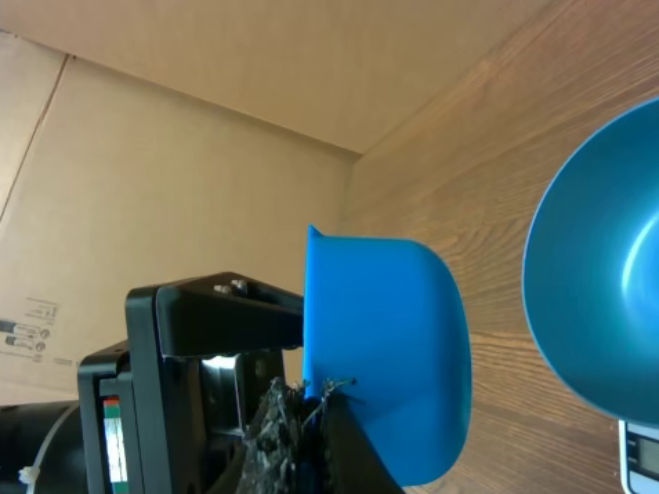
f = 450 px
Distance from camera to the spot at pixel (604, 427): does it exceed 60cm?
No.
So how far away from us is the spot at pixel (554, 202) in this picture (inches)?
Around 11.7in.
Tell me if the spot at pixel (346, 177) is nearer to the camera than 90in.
Yes.
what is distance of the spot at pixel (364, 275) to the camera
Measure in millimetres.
Estimated at 114mm.
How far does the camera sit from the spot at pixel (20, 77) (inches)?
It's roughly 31.9in from the lens.
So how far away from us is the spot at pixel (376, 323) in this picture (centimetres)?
It's about 10.6cm away.
